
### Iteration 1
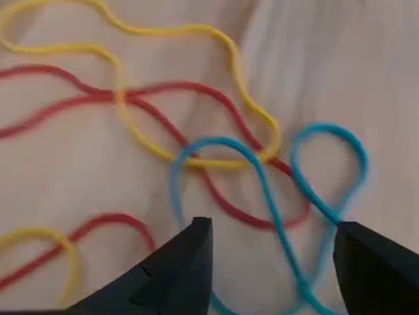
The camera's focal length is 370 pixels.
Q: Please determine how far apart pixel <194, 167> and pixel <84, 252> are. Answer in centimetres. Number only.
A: 4.7

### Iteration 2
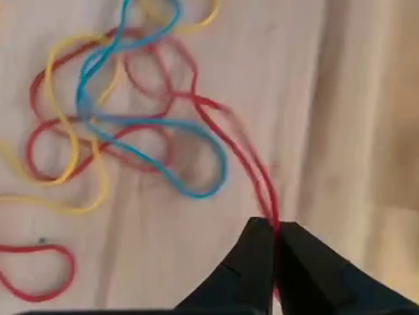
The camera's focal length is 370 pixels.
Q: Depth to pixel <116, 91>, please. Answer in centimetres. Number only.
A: 18.5
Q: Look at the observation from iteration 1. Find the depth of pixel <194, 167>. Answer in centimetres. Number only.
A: 13.6

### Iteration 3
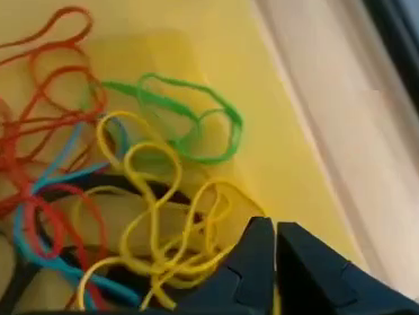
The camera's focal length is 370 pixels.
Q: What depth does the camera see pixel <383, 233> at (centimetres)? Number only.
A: 23.0
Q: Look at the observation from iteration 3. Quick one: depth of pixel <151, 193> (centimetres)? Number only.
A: 19.9
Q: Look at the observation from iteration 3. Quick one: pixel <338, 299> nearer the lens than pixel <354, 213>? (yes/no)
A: Yes
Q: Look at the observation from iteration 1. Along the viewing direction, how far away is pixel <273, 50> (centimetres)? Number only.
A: 16.9
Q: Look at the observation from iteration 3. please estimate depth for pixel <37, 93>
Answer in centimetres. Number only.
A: 21.3
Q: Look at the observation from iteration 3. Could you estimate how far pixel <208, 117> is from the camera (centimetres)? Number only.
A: 22.9
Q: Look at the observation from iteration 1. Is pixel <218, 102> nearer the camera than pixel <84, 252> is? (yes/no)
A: No
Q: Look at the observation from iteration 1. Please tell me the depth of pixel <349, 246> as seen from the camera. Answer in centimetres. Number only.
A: 8.7
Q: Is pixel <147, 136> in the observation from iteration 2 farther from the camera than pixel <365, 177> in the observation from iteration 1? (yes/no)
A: Yes
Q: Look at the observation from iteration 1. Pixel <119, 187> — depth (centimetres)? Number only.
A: 13.2
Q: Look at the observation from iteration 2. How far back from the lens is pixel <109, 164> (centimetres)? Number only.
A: 18.0
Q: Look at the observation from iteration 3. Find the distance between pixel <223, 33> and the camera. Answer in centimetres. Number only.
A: 25.4
